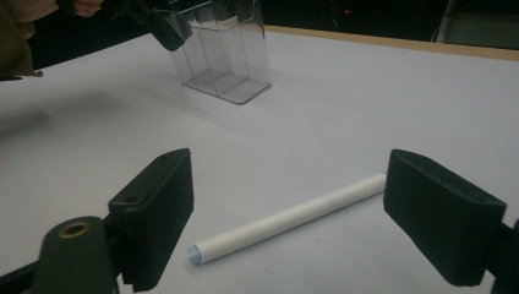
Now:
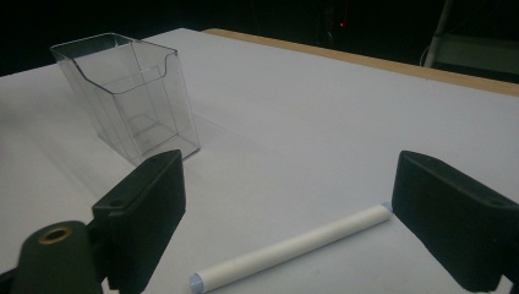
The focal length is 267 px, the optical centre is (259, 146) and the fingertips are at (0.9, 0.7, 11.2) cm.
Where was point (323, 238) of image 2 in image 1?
[321, 207]
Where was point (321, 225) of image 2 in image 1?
[320, 196]
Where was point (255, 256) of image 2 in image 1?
[252, 227]
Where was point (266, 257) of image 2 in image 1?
[264, 228]
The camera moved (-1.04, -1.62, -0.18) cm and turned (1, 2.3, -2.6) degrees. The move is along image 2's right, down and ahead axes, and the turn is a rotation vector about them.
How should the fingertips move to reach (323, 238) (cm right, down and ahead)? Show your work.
In image 1: (321, 207)
Lens distortion: small
Corrected for the turn = (321, 207) rotated by (-1, -2.3, 2.6) degrees = (307, 214)
Parallax in y = 214 - 238 = -24 px
Pixels from centre = 214 - 146 = 68 px
Depth = (focal length * move down - pixels from centre * move ahead) / parallax = (267 * (-1.62) - 68 * (-0.18)) / (-24) = (-432.54 - (-12.24)) / (-24) = -420.3 / (-24) = 17.5 cm
Right of the camera = (x - centre x) * depth / focal length = (323 - 259) * 17.5 / 267 = 4.2 cm
Down from the camera = (y - centre y) * depth / focal length = (238 - 146) * 17.5 / 267 = 6.0 cm
Offset = (right, down, depth) - fingertips = (4.2, 6.0, 17.5) - (0.9, 0.7, 11.2) = (3.3, 5.3, 6.3) cm
If I closed now, would that point be between the fingertips? no
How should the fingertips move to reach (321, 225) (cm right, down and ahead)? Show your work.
In image 1: (320, 196)
Lens distortion: small
Corrected for the turn = (320, 196) rotated by (-1, -2.3, 2.6) degrees = (307, 203)
Parallax in y = 203 - 225 = -22 px
Pixels from centre = 203 - 146 = 57 px
Depth = (focal length * move down - pixels from centre * move ahead) / parallax = (267 * (-1.62) - 57 * (-0.18)) / (-22) = (-432.54 - (-10.26)) / (-22) = -422.28 / (-22) = 19.2 cm
Right of the camera = (x - centre x) * depth / focal length = (321 - 259) * 19.2 / 267 = 4.5 cm
Down from the camera = (y - centre y) * depth / focal length = (225 - 146) * 19.2 / 267 = 5.7 cm
Offset = (right, down, depth) - fingertips = (4.5, 5.7, 19.2) - (0.9, 0.7, 11.2) = (3.6, 5.0, 8.0) cm
If I closed now, would that point be between the fingertips? no
